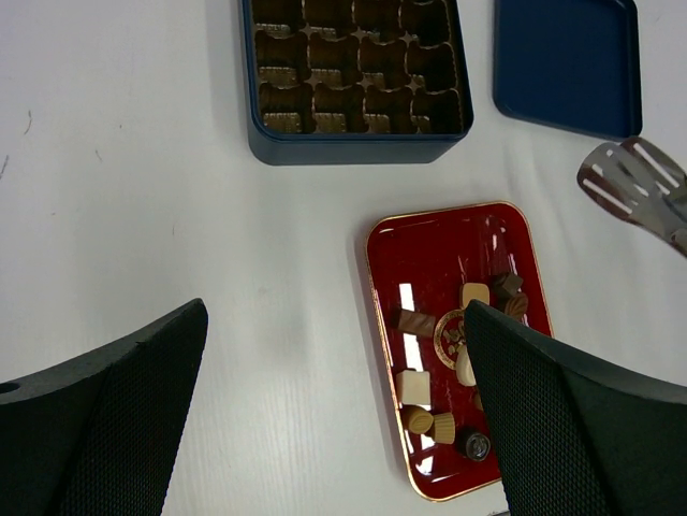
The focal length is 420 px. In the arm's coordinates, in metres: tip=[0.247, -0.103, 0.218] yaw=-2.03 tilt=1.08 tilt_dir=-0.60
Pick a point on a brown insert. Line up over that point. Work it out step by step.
Brown insert: pixel (333, 58)
Spot straight below the gripper: (274, 326)
Gap right in the picture ≈ 0.040 m
Gap up in the picture ≈ 0.227 m
Picture right, in the arm's axes = (cos(yaw), sin(yaw)) = (cos(-2.03), sin(-2.03)) = (-0.443, -0.896)
Picture up, in the arm's axes = (-sin(yaw), cos(yaw)) = (0.896, -0.443)
Move = gap right × picture right + gap up × picture up = 0.040 × (-0.443, -0.896) + 0.227 × (0.896, -0.443) = (0.186, -0.136) m
Target = tip + move = (0.247, -0.103) + (0.186, -0.136) = (0.433, -0.239) m
Distance to move = √(0.186² + (-0.136)²) = 0.230 m
Lined up before the move (within 0.02 m)? 0.230 ≥ 0.02, so no
